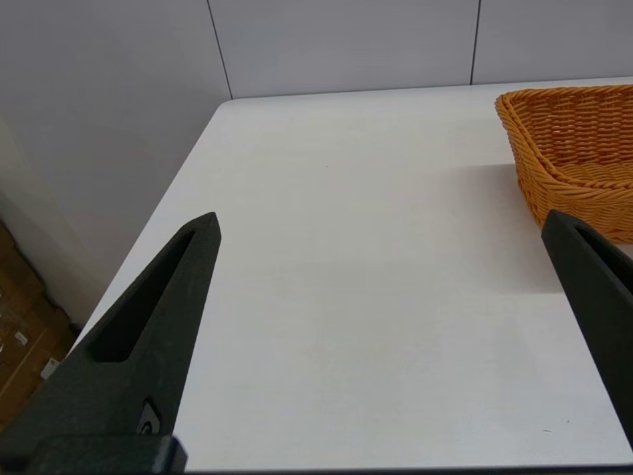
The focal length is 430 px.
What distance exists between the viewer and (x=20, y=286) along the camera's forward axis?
1175 mm

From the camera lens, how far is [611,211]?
1.083 feet

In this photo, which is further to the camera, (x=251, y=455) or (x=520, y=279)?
(x=520, y=279)

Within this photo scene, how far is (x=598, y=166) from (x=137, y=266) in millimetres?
509

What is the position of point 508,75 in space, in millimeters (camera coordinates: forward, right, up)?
(675, 311, 262)

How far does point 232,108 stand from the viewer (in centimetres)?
71.2

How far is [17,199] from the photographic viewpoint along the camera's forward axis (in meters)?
1.035

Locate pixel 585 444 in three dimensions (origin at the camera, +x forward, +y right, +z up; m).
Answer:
(0.252, 0.169, -0.130)

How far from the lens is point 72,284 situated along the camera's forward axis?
4.020 feet

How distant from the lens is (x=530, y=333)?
320 millimetres

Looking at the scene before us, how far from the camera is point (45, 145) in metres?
0.870

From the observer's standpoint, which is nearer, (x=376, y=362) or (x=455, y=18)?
(x=376, y=362)

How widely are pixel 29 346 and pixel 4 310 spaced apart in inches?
5.06

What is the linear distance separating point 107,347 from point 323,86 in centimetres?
69.3

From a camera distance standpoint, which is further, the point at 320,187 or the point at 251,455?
the point at 320,187

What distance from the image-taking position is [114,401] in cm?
6.7

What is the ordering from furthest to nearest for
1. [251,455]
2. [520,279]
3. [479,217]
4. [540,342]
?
[479,217]
[520,279]
[540,342]
[251,455]

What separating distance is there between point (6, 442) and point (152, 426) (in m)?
0.021

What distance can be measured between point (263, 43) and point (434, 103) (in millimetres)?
282

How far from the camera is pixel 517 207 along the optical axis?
440 mm

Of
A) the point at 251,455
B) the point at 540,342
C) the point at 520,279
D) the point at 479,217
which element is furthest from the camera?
the point at 479,217

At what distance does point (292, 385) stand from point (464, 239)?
21.6 centimetres

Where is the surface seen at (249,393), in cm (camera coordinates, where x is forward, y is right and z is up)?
(31.4, -4.7, -11.3)
